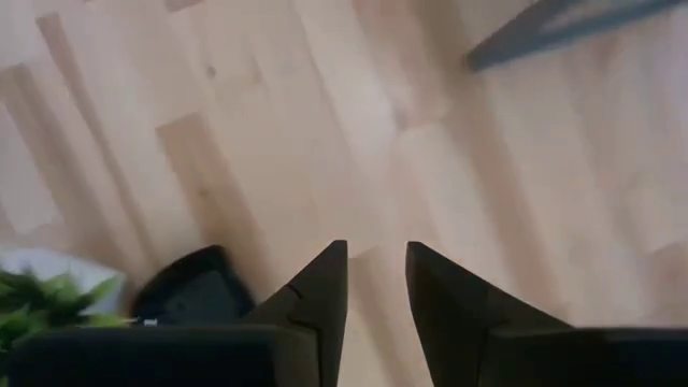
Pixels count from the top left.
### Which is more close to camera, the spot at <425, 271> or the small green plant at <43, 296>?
the spot at <425, 271>

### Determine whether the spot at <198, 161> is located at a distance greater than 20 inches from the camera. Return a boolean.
false

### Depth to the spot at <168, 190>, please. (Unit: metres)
~0.272 metres

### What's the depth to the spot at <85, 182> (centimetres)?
~26.6 centimetres

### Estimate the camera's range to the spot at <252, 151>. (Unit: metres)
~0.277 metres

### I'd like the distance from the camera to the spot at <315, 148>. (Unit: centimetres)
~28.1 centimetres

